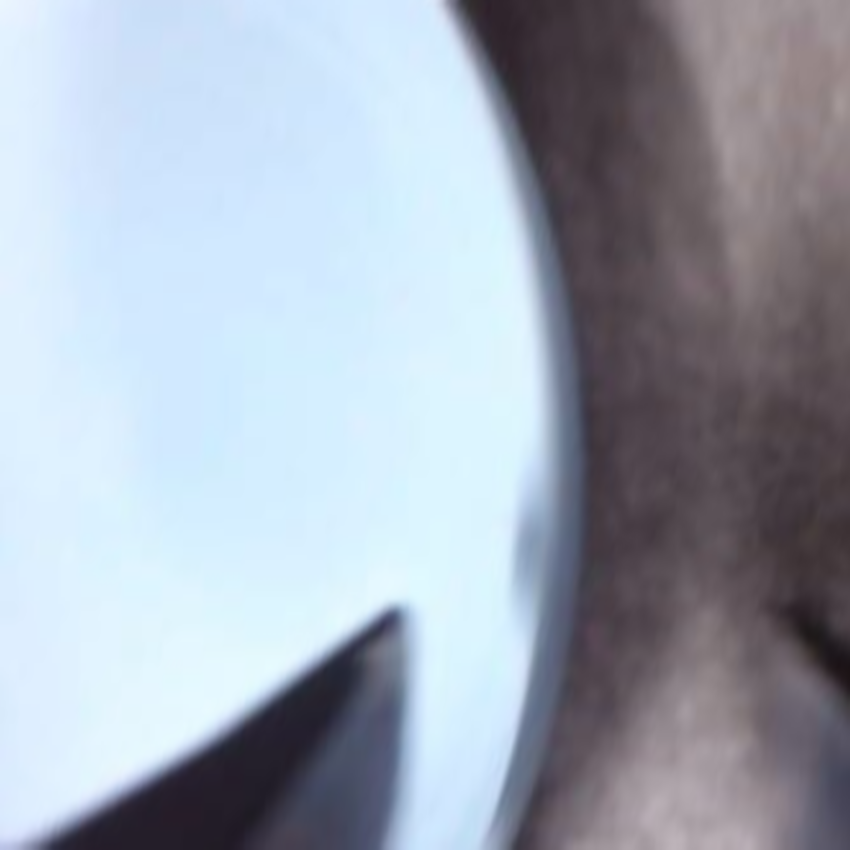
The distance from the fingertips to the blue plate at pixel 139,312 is 105 mm.
